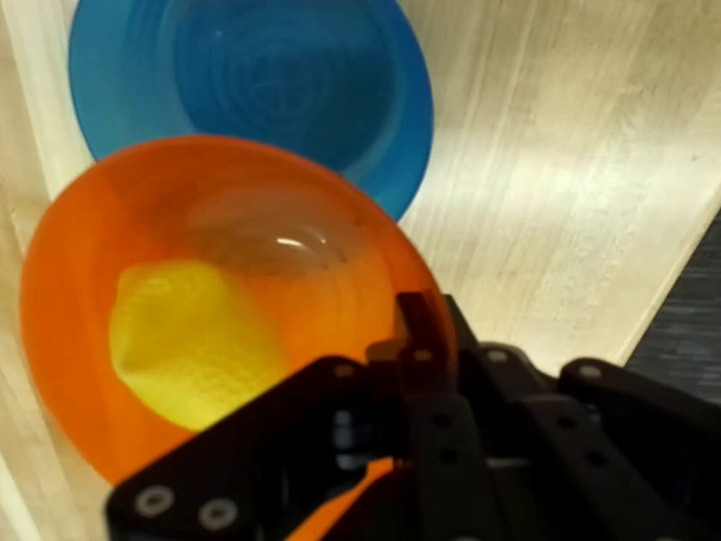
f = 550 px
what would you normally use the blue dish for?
it's normally used for holding or serving food.
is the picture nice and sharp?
no, it's a bit blurry
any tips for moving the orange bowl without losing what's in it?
grip the rim and keep it level
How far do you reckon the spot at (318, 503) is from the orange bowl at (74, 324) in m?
0.116m
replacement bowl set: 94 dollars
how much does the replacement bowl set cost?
94 dollars
